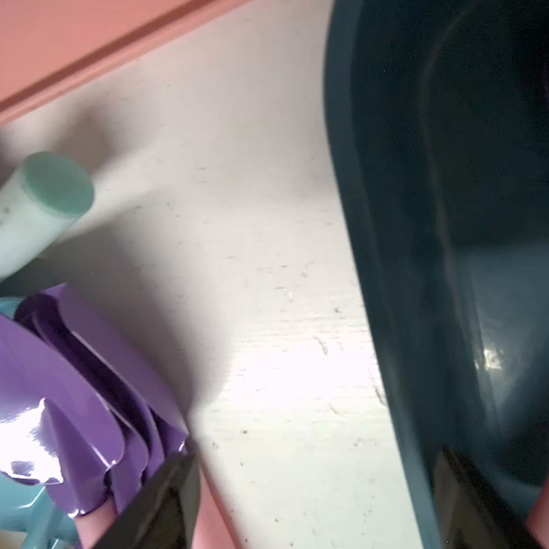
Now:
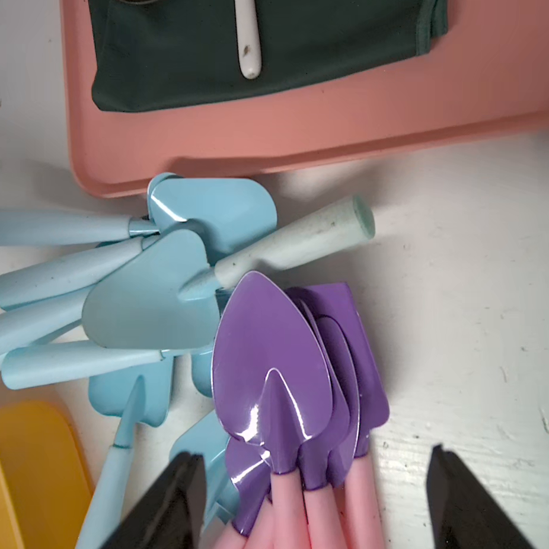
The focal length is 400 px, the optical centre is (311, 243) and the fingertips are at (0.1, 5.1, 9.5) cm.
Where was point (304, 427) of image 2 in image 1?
[100, 452]
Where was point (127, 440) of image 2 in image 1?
out of view
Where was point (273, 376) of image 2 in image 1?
[47, 404]
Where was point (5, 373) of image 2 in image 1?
out of view
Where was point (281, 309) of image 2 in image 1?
[0, 334]
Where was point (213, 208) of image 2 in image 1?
out of view
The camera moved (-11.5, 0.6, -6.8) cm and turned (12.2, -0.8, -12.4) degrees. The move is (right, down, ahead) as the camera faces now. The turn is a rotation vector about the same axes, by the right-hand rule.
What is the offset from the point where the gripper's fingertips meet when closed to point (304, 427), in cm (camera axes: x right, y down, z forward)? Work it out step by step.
In image 1: (100, 452)
Lens distortion: small
With the camera's turn undone = (100, 452) rotated by (-12.2, 0.8, 12.4) degrees = (24, 512)
Disparity in x = 24 - 304 = -280 px
Pixels from centre = 24 - 311 = -287 px
Depth = (focal length × move right - pixels from centre × move ahead) / disparity = (400 × (-11.5) - (-287) × (-6.8)) / (-280) = (-4600 - 1951.6) / (-280) = -6551.6 / (-280) = 23.4 cm
Right of the camera ≈ -0.4 cm
Down from the camera ≈ 10.0 cm
From the fingertips = (right, down, depth) - fingertips = (-0.4, 10.0, 23.4) - (0.1, 5.1, 9.5) = (-0.5, 4.9, 13.9) cm
If I closed now, would that point be between the fingertips? no
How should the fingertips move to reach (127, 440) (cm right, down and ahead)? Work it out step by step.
In image 1: out of view, so can't triangulate
Estimated depth ≈ 28.2 cm
Right of the camera ≈ -13.0 cm
Down from the camera ≈ 13.0 cm
From the fingertips = (right, down, depth) - fingertips = (-13.0, 13.0, 28.2) - (0.1, 5.1, 9.5) = (-13.1, 7.9, 18.7) cm
If I closed now, would that point be between the fingertips? no
